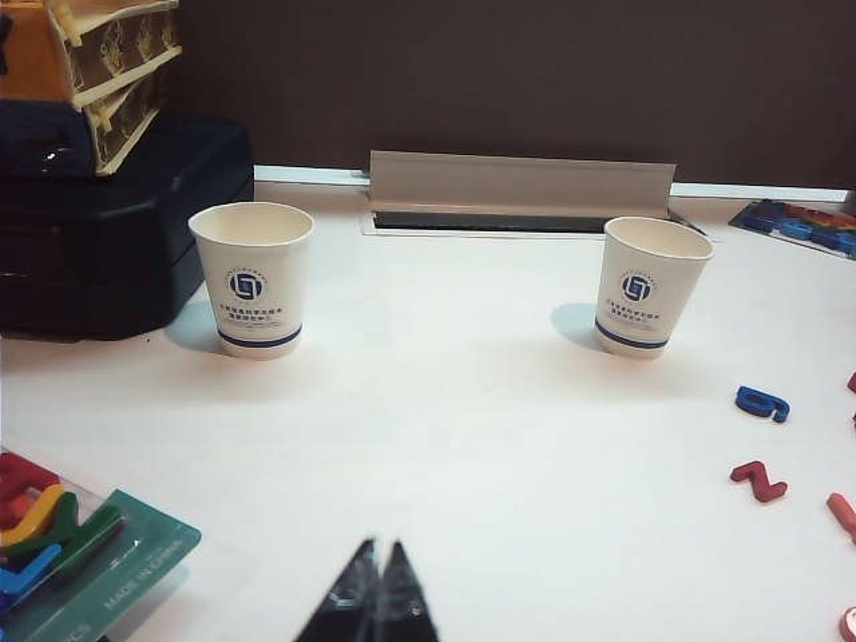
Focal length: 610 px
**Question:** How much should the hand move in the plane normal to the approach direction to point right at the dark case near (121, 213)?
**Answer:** Left: 18.6 centimetres, down: 4.2 centimetres

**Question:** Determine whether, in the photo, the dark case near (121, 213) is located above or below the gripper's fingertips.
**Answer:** Above

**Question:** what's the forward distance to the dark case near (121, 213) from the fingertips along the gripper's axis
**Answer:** 28.9 centimetres

